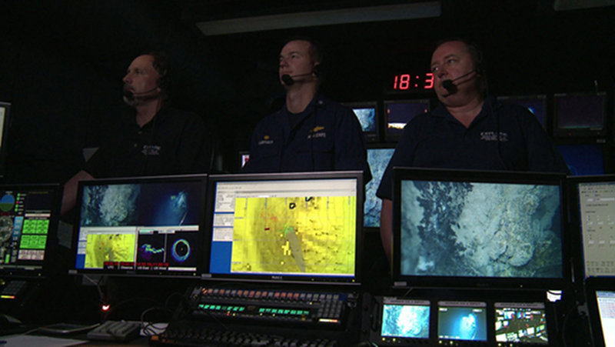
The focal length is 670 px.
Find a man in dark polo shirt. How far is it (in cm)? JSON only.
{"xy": [467, 129], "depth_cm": 258.7}
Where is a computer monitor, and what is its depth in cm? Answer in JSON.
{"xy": [478, 229], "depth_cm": 194.3}
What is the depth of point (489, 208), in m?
1.955
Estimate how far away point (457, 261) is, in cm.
192.3
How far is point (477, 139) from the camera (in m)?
2.546
